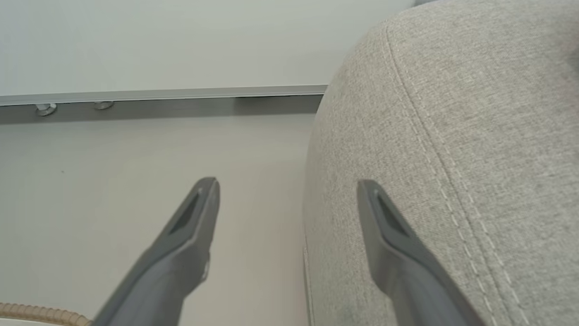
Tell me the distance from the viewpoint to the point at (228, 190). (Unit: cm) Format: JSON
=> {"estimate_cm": 54}
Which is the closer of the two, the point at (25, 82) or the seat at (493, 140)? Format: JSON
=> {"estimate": "seat at (493, 140)"}
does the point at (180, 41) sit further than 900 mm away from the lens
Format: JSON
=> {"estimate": false}
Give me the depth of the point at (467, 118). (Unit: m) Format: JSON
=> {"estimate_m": 0.16}
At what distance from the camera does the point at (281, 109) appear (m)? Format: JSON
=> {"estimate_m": 0.67}
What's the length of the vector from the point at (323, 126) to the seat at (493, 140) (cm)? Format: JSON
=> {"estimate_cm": 13}
